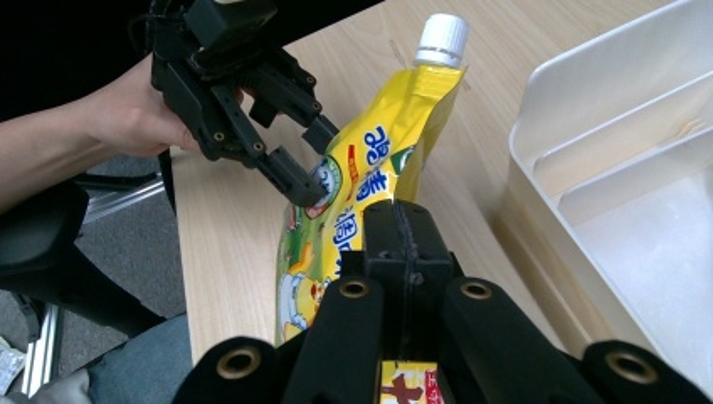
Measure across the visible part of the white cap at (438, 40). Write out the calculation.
Actual size ≈ 1.6 cm
Opposite edges: (422, 36), (463, 47)
Size in the image = √((463 − 422)² + (47 − 36)²) = 42 px
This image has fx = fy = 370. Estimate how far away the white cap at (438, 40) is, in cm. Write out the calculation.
Distance from the camera = focal length × actual size / size in the image = 370 × 1.6 / 42 = 14.1 cm
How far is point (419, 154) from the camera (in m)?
0.146
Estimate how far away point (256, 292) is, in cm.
28.2
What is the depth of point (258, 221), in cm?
31.3
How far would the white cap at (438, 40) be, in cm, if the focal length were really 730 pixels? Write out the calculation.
Distance from the camera = focal length × actual size / size in the image = 730 × 1.6 / 42 = 27.8 cm
